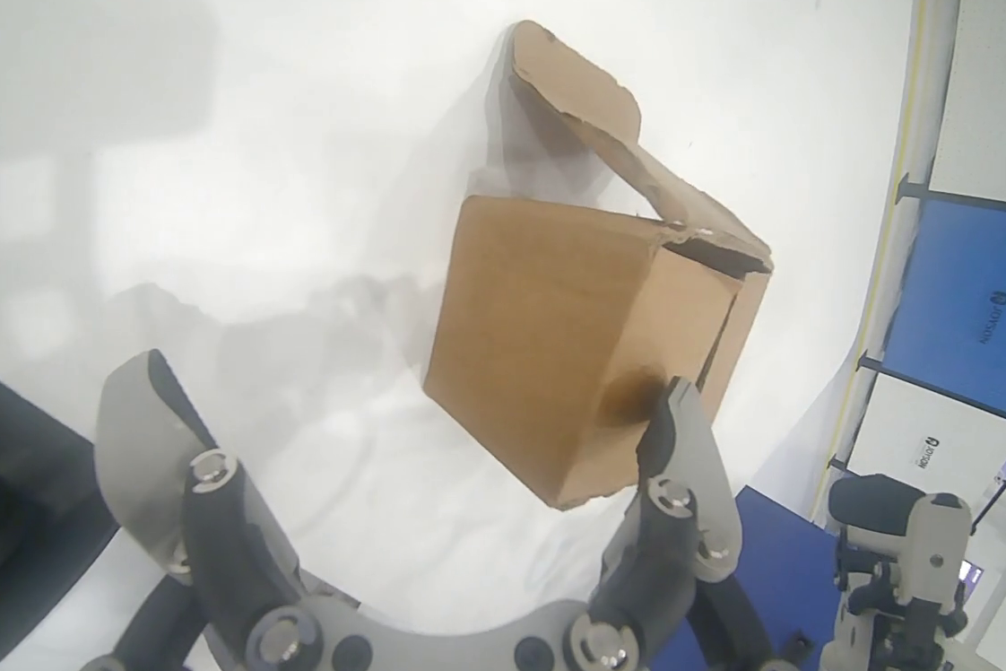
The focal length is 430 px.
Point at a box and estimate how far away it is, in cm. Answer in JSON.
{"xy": [570, 312], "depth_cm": 12.9}
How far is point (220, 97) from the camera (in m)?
0.110
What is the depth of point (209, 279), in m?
0.127
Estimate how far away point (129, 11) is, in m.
0.094
